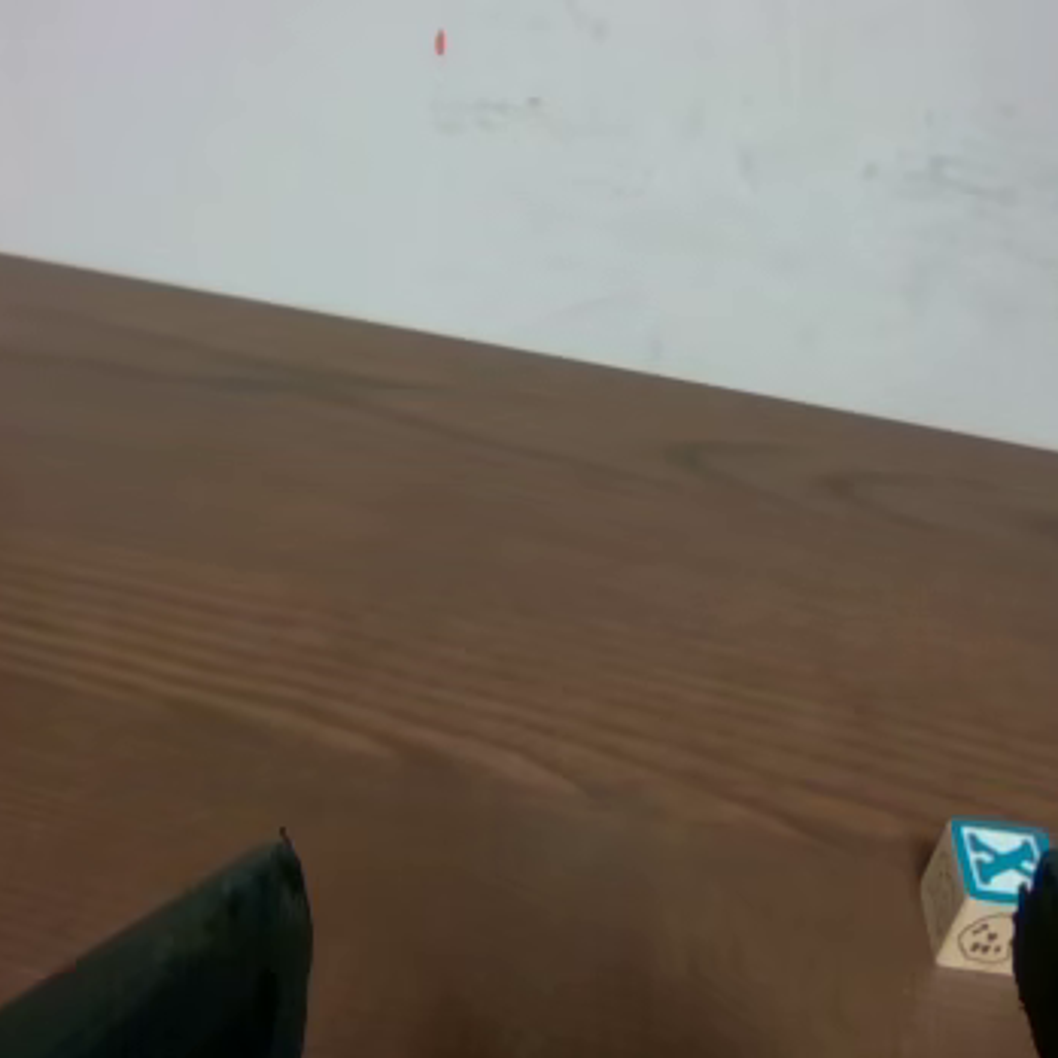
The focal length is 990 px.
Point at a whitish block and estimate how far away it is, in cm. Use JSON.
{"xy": [986, 855], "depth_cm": 28.2}
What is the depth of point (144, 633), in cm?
35.3
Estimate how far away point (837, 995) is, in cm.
27.3
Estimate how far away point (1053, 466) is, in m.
0.584
